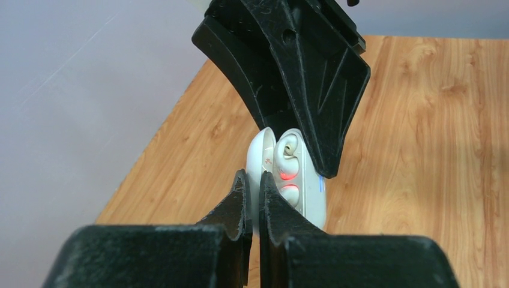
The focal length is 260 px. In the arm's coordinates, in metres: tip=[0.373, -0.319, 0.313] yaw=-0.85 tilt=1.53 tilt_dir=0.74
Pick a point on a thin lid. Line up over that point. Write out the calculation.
Thin lid: pixel (262, 157)
Spot straight below the gripper: (256, 176)
Offset right in the image ~ 0.006 m
Offset up in the image ~ 0.005 m
Image right, in the arm's axes = (cos(yaw), sin(yaw)) = (cos(-0.85), sin(-0.85)) = (0.660, -0.751)
Image up, in the arm's axes = (-sin(yaw), cos(yaw)) = (0.751, 0.660)
Move = offset right * image right + offset up * image up = 0.006 * (0.660, -0.751) + 0.005 * (0.751, 0.660) = (0.008, -0.001) m
Goal = tip + move = (0.373, -0.319) + (0.008, -0.001) = (0.381, -0.320) m
Length of the move = sqrt(0.008**2 + (-0.001)**2) = 0.008 m
Lined up to begin with (within 0.02 m)? 0.008 < 0.02, so yes
